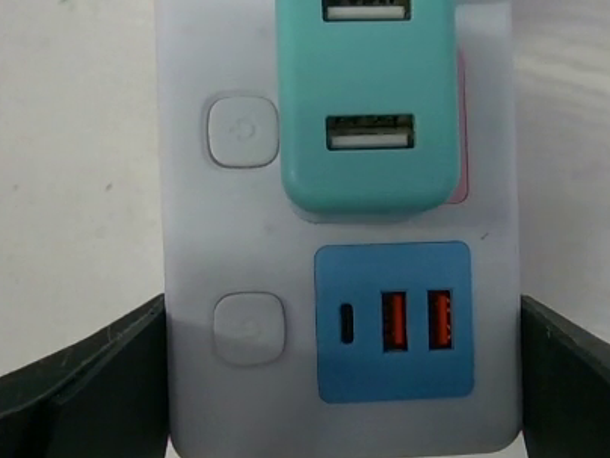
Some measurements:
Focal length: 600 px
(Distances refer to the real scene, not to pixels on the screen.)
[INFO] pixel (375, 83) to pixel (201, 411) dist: 77 mm.
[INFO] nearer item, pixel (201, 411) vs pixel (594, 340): Pixel (594, 340).
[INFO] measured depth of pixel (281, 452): 129 mm.
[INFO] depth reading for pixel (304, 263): 130 mm.
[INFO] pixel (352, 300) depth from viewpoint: 129 mm.
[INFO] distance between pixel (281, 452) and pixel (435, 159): 71 mm.
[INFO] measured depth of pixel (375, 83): 107 mm.
